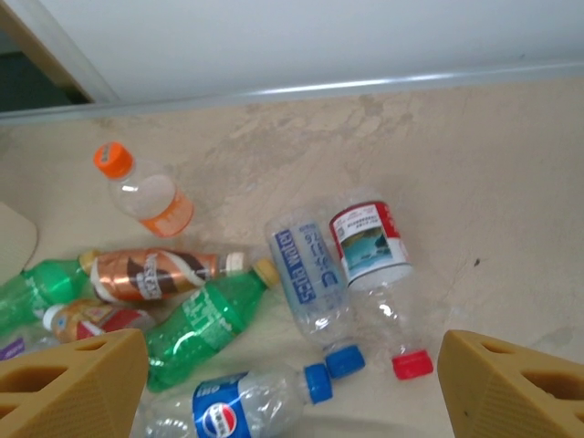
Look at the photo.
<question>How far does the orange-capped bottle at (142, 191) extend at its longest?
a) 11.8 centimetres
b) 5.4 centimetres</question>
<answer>a</answer>
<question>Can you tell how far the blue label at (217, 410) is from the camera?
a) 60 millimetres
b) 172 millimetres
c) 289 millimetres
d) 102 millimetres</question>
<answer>c</answer>
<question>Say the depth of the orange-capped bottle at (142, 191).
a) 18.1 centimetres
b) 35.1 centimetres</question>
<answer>b</answer>
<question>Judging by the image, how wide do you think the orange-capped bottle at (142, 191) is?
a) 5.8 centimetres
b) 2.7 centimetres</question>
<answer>a</answer>
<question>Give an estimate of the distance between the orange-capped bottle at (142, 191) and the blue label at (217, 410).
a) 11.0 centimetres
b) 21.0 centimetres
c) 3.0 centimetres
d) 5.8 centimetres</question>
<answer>b</answer>
